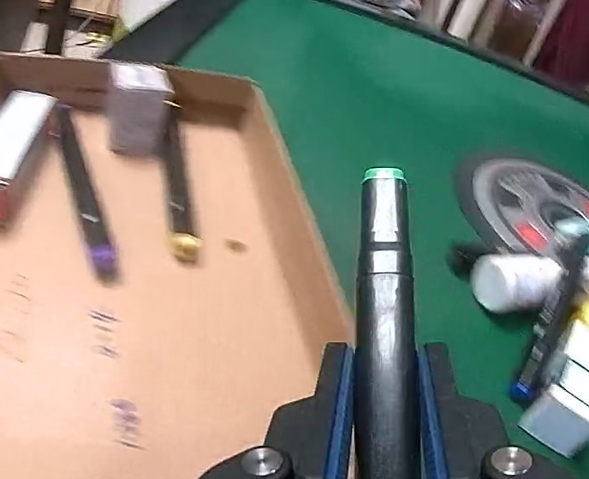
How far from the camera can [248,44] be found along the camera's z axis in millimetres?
557

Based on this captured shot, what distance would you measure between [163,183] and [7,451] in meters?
0.197

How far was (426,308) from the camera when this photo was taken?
1.076ft

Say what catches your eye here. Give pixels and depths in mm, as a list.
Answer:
- cardboard tray (132, 330): 251 mm

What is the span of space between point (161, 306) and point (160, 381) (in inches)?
1.74

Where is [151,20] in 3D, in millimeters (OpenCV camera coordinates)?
(-165, -236, 534)

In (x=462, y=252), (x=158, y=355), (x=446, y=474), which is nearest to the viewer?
(x=446, y=474)

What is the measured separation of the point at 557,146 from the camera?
1.928 ft

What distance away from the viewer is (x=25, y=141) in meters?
0.280

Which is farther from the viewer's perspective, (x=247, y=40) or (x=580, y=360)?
(x=247, y=40)

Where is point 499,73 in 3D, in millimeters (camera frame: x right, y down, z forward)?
(307, -255, 731)

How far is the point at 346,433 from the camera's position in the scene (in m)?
0.095

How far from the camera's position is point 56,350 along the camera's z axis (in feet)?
0.751

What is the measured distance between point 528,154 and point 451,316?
0.300 metres

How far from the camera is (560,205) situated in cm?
47.4

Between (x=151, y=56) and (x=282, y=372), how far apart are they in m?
0.343

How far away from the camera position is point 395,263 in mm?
124

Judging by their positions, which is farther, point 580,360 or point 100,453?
point 580,360
